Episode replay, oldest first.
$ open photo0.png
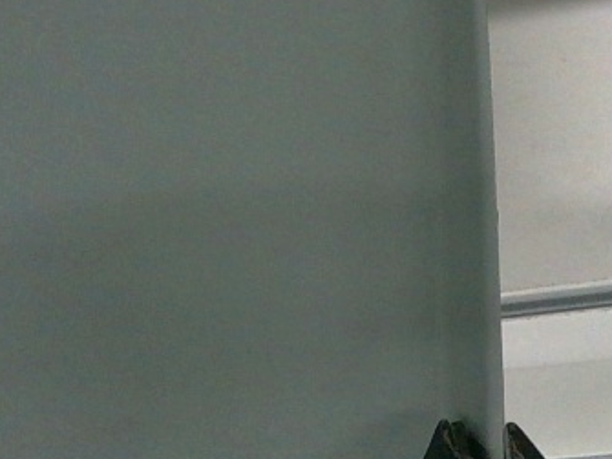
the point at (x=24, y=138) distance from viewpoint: 147 mm.
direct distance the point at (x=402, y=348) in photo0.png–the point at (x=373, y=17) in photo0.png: 63 mm.
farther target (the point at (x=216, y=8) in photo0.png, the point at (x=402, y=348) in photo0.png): The point at (x=216, y=8) in photo0.png.
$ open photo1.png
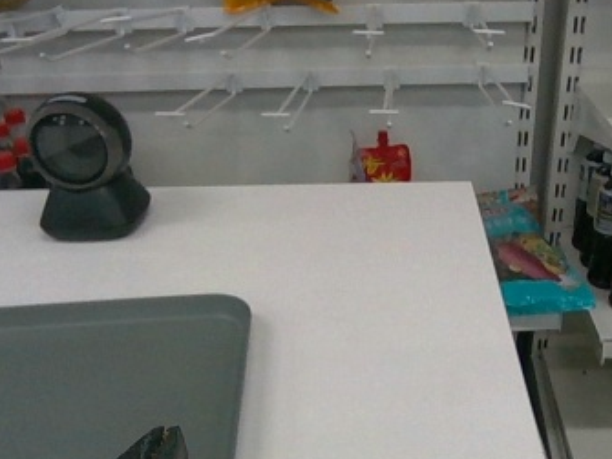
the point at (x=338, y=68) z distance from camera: 1219 mm.
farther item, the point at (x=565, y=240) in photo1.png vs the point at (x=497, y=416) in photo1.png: The point at (x=565, y=240) in photo1.png.
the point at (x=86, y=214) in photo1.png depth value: 733 mm.
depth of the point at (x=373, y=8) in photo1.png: 1162 mm.
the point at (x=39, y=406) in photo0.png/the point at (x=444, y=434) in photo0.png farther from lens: The point at (x=39, y=406) in photo0.png.
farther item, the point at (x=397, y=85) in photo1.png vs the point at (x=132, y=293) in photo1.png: The point at (x=397, y=85) in photo1.png.
